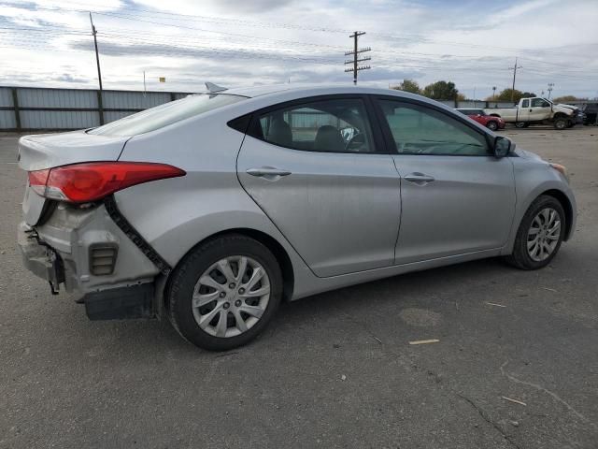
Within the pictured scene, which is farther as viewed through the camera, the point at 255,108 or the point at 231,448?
the point at 255,108

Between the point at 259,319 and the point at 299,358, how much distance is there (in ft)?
1.17

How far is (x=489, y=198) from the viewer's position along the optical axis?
406cm

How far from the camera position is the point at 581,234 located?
594 cm

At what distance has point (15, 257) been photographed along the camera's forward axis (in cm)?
480

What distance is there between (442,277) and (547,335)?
121 centimetres

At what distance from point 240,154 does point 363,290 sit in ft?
5.73

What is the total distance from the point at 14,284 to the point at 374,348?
9.88 feet

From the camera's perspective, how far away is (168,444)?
7.40ft

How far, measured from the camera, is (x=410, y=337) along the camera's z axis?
10.8ft

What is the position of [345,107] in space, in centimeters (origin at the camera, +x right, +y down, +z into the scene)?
(33, -83, 352)

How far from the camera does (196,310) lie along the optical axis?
2.91 metres

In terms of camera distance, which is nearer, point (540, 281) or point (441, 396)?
point (441, 396)

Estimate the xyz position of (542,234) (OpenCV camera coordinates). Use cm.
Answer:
(223, 9, 456)

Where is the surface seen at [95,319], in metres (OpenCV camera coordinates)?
(-1.11, 0.52, 2.72)

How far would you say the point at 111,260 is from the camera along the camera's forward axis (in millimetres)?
2660

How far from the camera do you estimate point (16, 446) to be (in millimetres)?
2215

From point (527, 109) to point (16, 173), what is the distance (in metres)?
33.3

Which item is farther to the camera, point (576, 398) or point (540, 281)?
point (540, 281)

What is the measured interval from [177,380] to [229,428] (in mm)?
542

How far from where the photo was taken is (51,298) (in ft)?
12.6

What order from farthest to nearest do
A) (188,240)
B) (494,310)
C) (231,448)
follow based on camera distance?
(494,310) → (188,240) → (231,448)

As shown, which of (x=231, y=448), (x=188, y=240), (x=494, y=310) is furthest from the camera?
(x=494, y=310)
